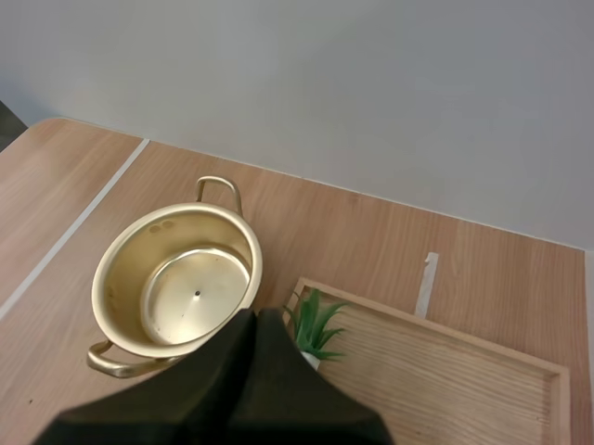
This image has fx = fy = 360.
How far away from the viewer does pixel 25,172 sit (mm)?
541
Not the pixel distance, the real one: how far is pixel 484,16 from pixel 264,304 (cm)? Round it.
32
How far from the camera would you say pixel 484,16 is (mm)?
247
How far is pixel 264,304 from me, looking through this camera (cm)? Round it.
40
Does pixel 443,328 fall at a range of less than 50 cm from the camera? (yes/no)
Yes.
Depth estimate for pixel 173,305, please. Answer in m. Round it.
0.40
